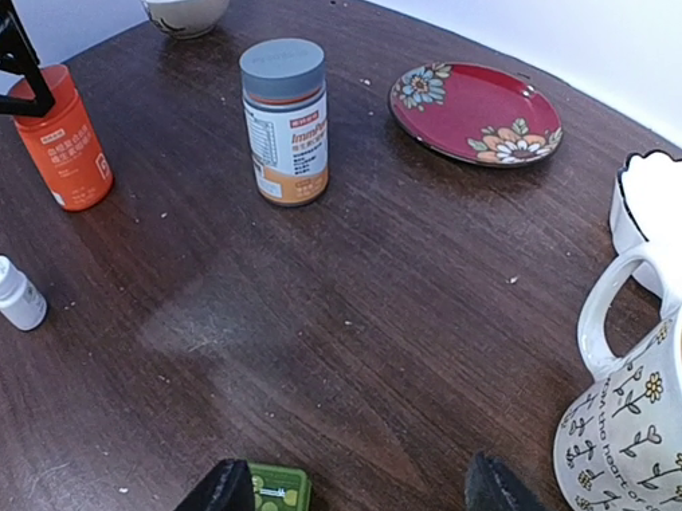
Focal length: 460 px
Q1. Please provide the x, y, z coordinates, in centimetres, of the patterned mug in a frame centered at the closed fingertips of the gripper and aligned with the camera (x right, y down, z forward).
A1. 10.8, 1.7, 2.9

